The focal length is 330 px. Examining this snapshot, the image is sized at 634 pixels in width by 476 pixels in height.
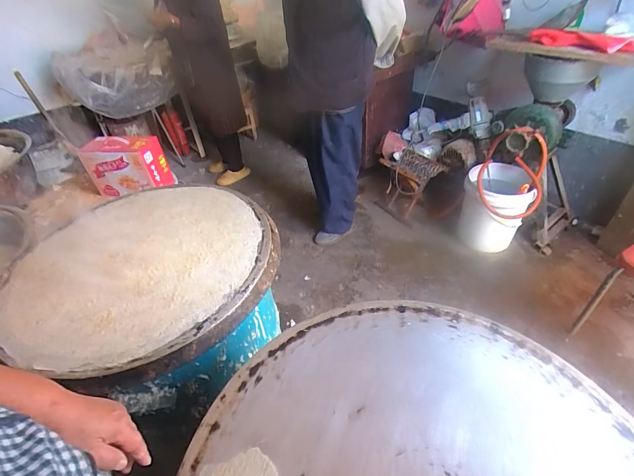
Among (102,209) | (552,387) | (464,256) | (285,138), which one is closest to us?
(552,387)

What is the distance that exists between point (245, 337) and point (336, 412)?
1.307 ft

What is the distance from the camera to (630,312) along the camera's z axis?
144.2cm

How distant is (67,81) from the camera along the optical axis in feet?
7.17

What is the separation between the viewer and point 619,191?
164.8 cm

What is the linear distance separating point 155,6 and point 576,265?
2751 millimetres

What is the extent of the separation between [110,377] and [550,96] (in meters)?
1.83

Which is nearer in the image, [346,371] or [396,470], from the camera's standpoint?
[396,470]

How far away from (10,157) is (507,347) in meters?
2.00

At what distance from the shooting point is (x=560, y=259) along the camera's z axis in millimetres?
1636

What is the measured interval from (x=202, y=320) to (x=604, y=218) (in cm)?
201.7

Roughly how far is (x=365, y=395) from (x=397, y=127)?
2000 mm

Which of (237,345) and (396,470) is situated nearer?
(396,470)

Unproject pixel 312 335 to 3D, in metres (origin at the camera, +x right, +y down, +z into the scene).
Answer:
(-0.007, 0.174, 0.596)

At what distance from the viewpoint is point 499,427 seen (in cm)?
46.2

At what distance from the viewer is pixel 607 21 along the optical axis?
128.9cm

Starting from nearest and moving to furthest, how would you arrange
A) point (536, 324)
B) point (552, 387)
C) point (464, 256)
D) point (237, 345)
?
point (552, 387) < point (237, 345) < point (536, 324) < point (464, 256)

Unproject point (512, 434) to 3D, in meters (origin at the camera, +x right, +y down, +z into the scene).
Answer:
(0.267, 0.267, 0.454)

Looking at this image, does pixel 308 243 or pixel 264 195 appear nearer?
pixel 308 243

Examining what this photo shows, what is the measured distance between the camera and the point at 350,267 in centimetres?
175.3

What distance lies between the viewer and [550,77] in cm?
135.5

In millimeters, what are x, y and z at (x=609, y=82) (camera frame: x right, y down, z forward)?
(1240, -658, 1415)

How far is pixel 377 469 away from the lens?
42.9cm
